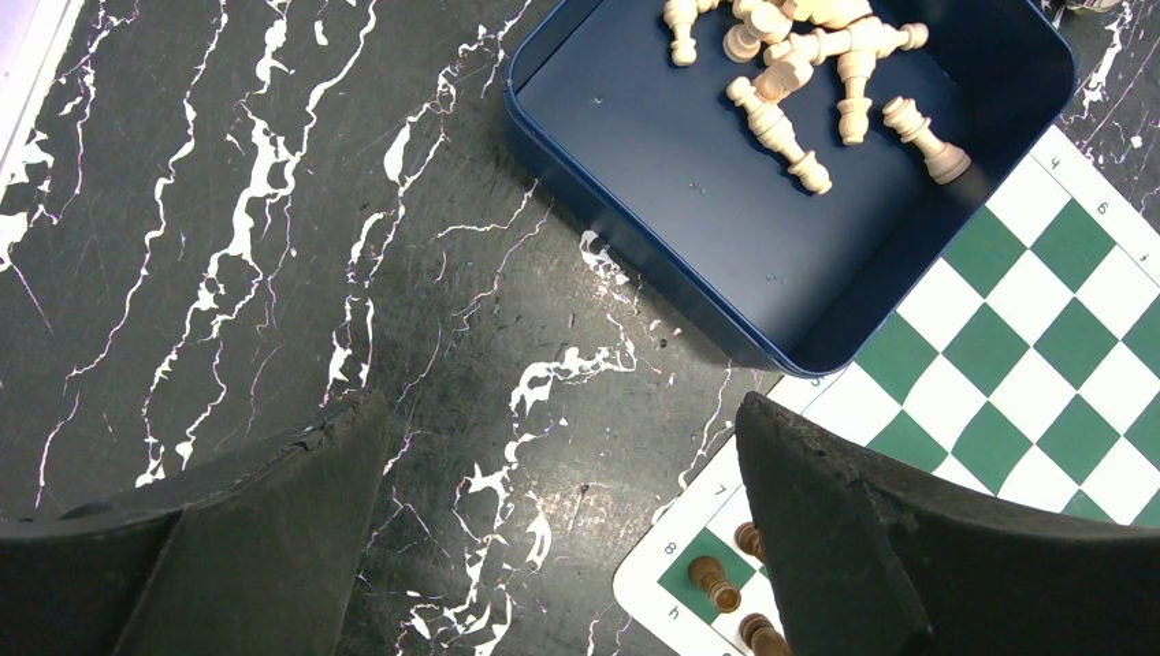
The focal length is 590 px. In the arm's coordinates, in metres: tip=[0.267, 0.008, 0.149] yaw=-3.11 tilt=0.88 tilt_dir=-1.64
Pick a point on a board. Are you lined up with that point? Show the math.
Board: at (996, 388)
Spot straight below the gripper: (531, 369)
Error right in the image ≈ 0.244 m
Error up in the image ≈ -0.012 m
Image right, in the arm's axes = (cos(yaw), sin(yaw)) = (cos(-3.11), sin(-3.11)) = (-1.000, -0.032)
Image up, in the arm's axes = (-sin(yaw), cos(yaw)) = (0.032, -1.000)
Move = error right × image right + error up × image up = 0.244 × (-1.000, -0.032) + (-0.012) × (0.032, -1.000) = (-0.244, 0.004) m
Goal = tip + move = (0.267, 0.008) + (-0.244, 0.004) = (0.023, 0.012) m
Distance to move = √((-0.244)² + 0.004²) = 0.244 m
Lined up (within 0.02 m)? 0.244 ≥ 0.02, so no
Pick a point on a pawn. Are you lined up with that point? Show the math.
Pawn: at (944, 157)
Spot straight below the gripper: (531, 369)
Error right in the image ≈ 0.198 m
Error up in the image ≈ 0.103 m
Image right, in the arm's axes = (cos(yaw), sin(yaw)) = (cos(-3.11), sin(-3.11)) = (-1.000, -0.032)
Image up, in the arm's axes = (-sin(yaw), cos(yaw)) = (0.032, -1.000)
Move = error right × image right + error up × image up = 0.198 × (-1.000, -0.032) + 0.103 × (0.032, -1.000) = (-0.195, -0.109) m
Goal = tip + move = (0.267, 0.008) + (-0.195, -0.109) = (0.072, -0.101) m
Distance to move = √((-0.195)² + (-0.109)²) = 0.223 m
Lined up (within 0.02 m)? 0.223 ≥ 0.02, so no
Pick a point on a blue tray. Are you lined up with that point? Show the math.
Blue tray: at (787, 267)
Spot straight below the gripper: (531, 369)
Error right in the image ≈ 0.127 m
Error up in the image ≈ 0.050 m
Image right, in the arm's axes = (cos(yaw), sin(yaw)) = (cos(-3.11), sin(-3.11)) = (-1.000, -0.032)
Image up, in the arm's axes = (-sin(yaw), cos(yaw)) = (0.032, -1.000)
Move = error right × image right + error up × image up = 0.127 × (-1.000, -0.032) + 0.050 × (0.032, -1.000) = (-0.125, -0.054) m
Goal = tip + move = (0.267, 0.008) + (-0.125, -0.054) = (0.142, -0.046) m
Distance to move = √((-0.125)² + (-0.054)²) = 0.136 m
Lined up (within 0.02 m)? 0.136 ≥ 0.02, so no
